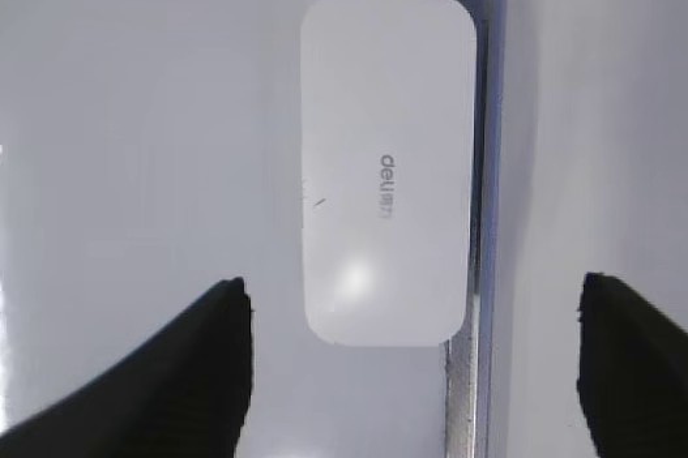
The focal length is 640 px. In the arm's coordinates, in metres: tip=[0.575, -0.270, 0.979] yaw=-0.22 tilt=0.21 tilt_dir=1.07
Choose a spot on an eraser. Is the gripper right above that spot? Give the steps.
Eraser: at (385, 201)
Spot straight below the gripper: (389, 179)
Error right in the image ≈ -0.001 m
Error up in the image ≈ -0.009 m
Image right, in the arm's axes = (cos(yaw), sin(yaw)) = (cos(-0.22), sin(-0.22)) = (0.976, -0.218)
Image up, in the arm's axes = (-sin(yaw), cos(yaw)) = (0.218, 0.976)
Move = error right × image right + error up × image up = -0.001 × (0.976, -0.218) + (-0.009) × (0.218, 0.976) = (-0.003, -0.009) m
New position = tip + move = (0.575, -0.270) + (-0.003, -0.009) = (0.572, -0.279) m
Length of the move = √((-0.003)² + (-0.009)²) = 0.009 m
Lined up (within 0.02 m)? 0.009 < 0.02, so yes
